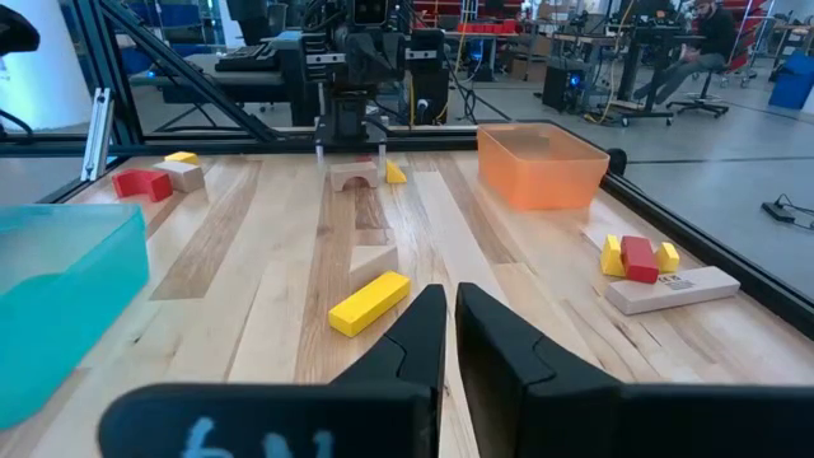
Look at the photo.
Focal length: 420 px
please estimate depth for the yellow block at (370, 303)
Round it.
Roughly 33 cm.

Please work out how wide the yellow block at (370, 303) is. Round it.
3 cm

